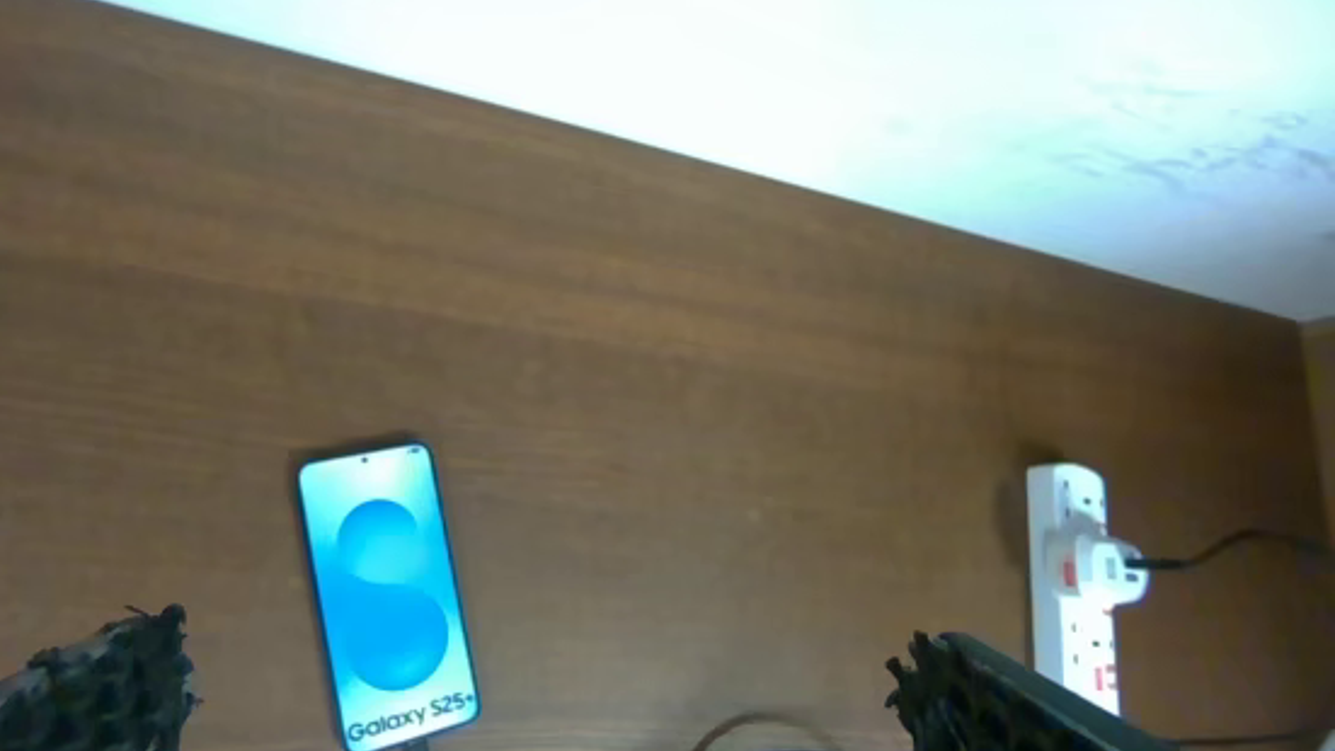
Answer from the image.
[INFO] the phone observed depth: 43.2cm
[INFO] the phone grip opening: 7.4cm
[INFO] est. length of the phone: 15.7cm
